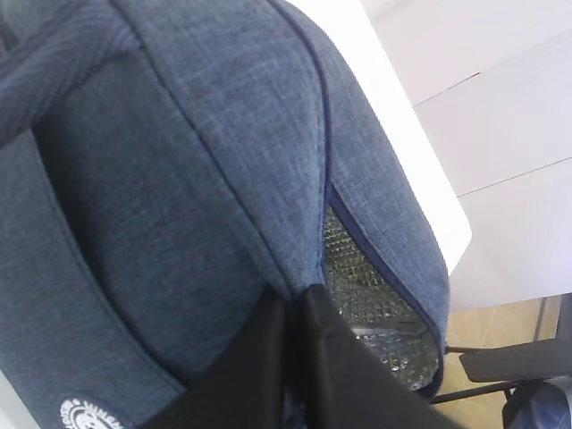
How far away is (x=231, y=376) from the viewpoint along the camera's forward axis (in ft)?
0.247

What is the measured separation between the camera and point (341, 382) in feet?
0.239

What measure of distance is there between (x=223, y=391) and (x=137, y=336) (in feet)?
0.216

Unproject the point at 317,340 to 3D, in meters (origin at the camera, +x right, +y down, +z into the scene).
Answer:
(0.006, 0.028, 0.087)

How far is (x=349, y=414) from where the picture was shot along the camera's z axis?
2.50 inches

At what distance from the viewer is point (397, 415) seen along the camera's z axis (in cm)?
6.3

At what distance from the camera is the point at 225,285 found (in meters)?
0.112

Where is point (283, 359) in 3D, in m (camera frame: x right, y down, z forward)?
(0.000, 0.033, 0.090)

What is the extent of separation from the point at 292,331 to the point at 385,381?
0.106 ft

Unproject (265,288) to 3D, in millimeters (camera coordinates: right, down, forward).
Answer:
(-5, 22, 108)

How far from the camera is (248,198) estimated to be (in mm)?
104

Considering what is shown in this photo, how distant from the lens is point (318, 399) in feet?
0.230

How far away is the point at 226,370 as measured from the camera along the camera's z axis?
77 mm

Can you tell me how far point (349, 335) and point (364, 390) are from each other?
19 millimetres

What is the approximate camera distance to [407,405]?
0.217 ft
